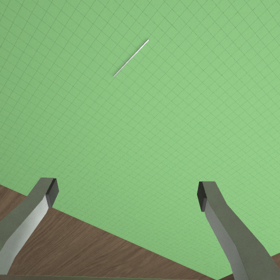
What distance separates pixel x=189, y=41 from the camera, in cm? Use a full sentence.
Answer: From the viewpoint of this photo, pixel x=189, y=41 is 38.5 cm away.
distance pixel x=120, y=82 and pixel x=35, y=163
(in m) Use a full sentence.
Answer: The Euclidean distance from pixel x=120, y=82 to pixel x=35, y=163 measures 0.274 m.
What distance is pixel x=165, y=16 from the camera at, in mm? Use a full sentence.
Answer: Seen from the camera, pixel x=165, y=16 lies at a depth of 363 mm.
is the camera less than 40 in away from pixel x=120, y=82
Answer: Yes
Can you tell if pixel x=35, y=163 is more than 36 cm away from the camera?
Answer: Yes
